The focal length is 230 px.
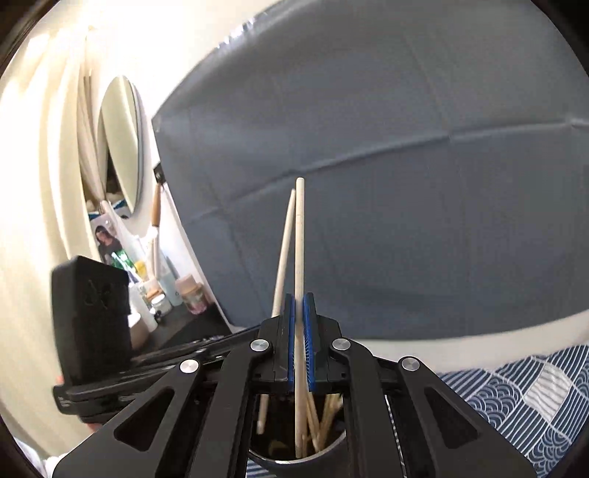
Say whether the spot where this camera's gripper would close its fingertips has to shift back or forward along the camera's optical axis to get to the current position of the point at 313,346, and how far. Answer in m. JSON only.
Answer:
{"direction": "back", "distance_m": 0.047}

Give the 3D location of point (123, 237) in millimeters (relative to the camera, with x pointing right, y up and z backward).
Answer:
(-799, 33, -846)

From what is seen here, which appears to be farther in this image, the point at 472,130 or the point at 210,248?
the point at 210,248

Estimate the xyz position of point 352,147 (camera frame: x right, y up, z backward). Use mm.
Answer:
(72, 120, -257)

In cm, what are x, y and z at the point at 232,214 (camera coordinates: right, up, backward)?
(-11.4, 5.6, -41.1)

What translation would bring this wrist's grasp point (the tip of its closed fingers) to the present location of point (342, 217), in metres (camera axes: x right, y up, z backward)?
(0.064, 0.073, -0.174)

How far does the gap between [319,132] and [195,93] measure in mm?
286

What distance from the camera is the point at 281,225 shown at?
362mm

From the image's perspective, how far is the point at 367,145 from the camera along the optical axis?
246mm

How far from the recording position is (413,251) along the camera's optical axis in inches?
10.54

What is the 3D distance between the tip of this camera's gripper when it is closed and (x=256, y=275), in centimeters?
32.6

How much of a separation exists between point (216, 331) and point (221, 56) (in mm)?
656

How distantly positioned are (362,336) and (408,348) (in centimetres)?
8.8

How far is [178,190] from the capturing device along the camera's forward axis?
48.2cm

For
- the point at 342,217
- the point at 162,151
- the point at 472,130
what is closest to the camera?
the point at 472,130

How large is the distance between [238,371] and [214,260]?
472 mm

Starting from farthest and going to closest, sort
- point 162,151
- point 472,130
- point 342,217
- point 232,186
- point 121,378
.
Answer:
point 162,151
point 232,186
point 342,217
point 472,130
point 121,378

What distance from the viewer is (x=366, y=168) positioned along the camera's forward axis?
259 millimetres

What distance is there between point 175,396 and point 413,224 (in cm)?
28.5

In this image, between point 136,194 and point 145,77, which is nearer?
point 145,77

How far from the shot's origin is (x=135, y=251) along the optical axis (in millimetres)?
764

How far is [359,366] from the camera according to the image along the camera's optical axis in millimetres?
66

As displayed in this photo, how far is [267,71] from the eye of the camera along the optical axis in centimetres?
26.4

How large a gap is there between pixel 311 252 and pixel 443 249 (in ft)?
0.64

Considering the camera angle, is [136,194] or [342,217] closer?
[342,217]

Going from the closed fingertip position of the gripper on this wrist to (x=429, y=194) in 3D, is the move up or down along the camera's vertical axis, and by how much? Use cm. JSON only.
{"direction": "up", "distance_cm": 9.5}

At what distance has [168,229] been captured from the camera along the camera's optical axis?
0.58 meters
